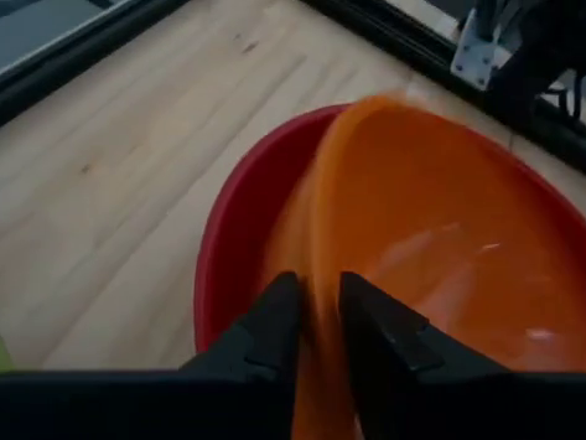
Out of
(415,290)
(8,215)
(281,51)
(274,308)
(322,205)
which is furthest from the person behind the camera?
(281,51)

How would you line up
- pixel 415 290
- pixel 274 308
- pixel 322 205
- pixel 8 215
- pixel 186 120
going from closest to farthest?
1. pixel 274 308
2. pixel 322 205
3. pixel 415 290
4. pixel 8 215
5. pixel 186 120

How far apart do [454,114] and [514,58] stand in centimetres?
8.8

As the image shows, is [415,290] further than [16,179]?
No

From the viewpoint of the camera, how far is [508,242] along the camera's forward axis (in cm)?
21.9

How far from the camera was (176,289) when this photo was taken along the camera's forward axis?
0.262m

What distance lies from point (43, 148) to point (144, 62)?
5.00 inches

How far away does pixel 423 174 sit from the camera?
194mm

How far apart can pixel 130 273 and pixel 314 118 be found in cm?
15.5

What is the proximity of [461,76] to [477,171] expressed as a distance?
33.6cm

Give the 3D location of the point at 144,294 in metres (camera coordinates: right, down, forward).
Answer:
(-0.095, 0.047, 0.254)

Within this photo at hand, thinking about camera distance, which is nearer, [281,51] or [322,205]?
[322,205]

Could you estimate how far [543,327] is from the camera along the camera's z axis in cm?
20.5

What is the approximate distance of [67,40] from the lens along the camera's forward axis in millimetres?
328

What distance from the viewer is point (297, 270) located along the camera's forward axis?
0.344 feet

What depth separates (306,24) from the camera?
48.1cm

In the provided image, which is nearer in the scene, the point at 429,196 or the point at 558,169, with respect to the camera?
the point at 429,196

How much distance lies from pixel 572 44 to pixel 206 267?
0.452 m

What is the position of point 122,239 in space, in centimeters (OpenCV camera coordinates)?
(-11.5, 1.3, 26.8)

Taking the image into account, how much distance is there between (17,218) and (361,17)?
43.6 cm

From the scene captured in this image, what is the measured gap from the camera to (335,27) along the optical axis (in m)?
0.498

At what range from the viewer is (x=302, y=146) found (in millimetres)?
261

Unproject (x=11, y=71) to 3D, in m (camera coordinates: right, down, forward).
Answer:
(-0.210, -0.111, 0.296)
